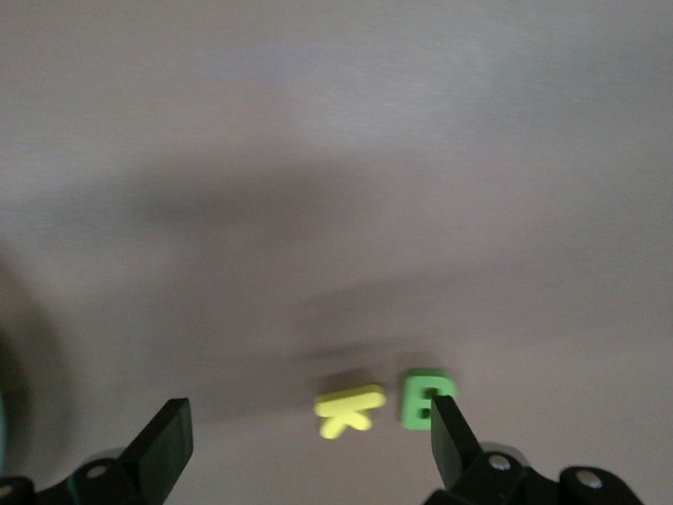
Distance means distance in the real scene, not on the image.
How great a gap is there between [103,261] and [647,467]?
12.38 inches

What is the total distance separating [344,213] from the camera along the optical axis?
0.186 meters

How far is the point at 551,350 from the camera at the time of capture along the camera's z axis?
0.210 m

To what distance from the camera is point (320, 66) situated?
0.556 feet

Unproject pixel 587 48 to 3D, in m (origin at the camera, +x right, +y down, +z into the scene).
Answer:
(0.106, -0.087, 0.172)

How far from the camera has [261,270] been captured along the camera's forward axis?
0.192m

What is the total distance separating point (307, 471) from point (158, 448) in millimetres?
126

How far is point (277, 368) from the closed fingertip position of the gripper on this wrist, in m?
0.047

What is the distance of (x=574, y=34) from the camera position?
0.170 meters

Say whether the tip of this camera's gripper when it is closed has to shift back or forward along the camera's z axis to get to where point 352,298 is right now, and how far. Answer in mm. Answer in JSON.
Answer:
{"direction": "forward", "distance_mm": 34}

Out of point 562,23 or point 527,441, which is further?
point 527,441

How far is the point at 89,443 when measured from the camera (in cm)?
21.3

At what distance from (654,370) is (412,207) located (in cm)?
16.2

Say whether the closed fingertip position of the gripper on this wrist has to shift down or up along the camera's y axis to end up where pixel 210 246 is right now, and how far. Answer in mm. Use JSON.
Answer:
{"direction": "up", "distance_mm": 63}

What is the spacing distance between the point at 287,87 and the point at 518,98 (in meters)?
0.100

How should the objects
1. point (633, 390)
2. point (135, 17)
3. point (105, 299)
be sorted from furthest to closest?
point (633, 390), point (105, 299), point (135, 17)

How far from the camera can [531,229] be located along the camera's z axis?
192 mm

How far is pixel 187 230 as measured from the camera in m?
0.186

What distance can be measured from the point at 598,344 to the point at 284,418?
0.169 metres

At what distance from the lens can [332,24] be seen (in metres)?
0.166

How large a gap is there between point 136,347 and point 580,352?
0.746 ft

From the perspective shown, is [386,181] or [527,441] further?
[527,441]

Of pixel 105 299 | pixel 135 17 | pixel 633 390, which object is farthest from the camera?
pixel 633 390

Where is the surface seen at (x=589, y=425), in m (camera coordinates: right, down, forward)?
(0.139, 0.095, 0.224)

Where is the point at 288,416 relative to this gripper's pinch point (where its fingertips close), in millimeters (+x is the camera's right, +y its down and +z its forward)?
(-16, 26, 50)

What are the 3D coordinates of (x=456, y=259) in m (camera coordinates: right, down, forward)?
(0.056, 0.002, 0.195)

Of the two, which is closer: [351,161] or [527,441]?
[351,161]
